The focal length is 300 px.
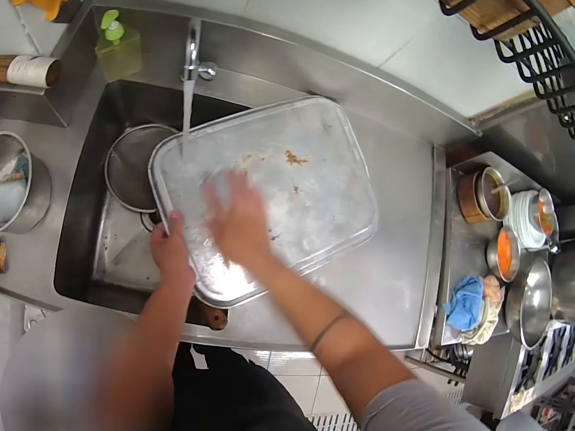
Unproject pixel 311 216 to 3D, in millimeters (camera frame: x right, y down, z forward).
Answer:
(49, 2, 615)

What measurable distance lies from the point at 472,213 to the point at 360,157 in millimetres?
378

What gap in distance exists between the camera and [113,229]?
72.9 cm

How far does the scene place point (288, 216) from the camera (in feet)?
1.978

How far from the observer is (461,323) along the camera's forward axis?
0.676 metres

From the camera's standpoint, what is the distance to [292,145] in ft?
2.032

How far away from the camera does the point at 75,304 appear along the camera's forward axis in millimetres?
414

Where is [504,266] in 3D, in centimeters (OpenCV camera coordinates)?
(70.5, 16.2, 78.9)

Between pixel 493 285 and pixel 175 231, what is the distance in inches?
34.40

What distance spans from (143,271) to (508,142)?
1.150m

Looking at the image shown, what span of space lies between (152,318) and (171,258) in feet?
0.359

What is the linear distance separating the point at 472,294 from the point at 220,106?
0.831 metres

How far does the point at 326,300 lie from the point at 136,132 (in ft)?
2.207

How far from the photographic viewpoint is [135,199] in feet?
2.206

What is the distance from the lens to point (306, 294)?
1.492ft

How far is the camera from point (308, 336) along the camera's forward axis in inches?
16.56

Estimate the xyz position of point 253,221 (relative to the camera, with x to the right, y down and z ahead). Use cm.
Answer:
(-6.1, 1.1, 54.0)

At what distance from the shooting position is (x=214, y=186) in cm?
55.8
